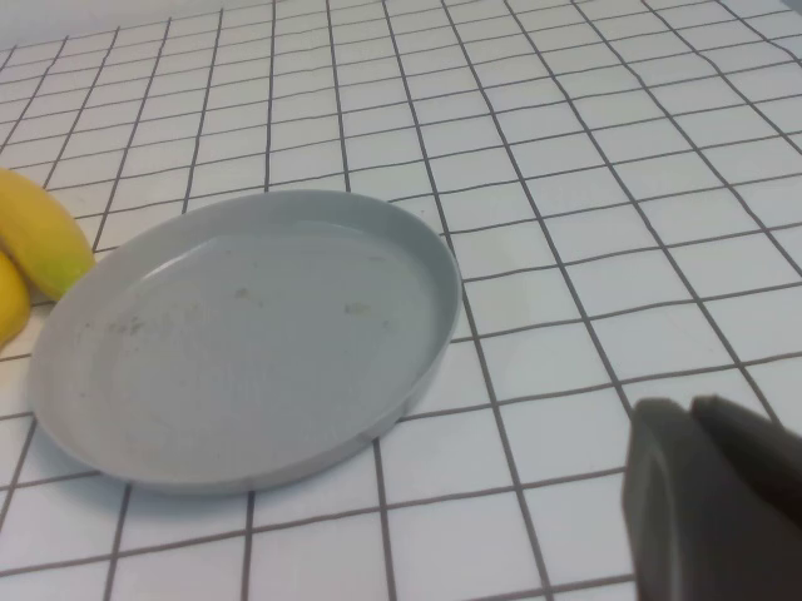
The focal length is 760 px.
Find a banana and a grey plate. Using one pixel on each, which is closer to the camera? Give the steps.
Banana: pixel (40, 234), depth ≈ 38.8 cm
Grey plate: pixel (266, 331), depth ≈ 35.1 cm
Depths: 35.1 < 38.8
Answer: grey plate
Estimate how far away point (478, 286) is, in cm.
35.9
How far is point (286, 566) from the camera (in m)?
0.260
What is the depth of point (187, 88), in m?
0.581
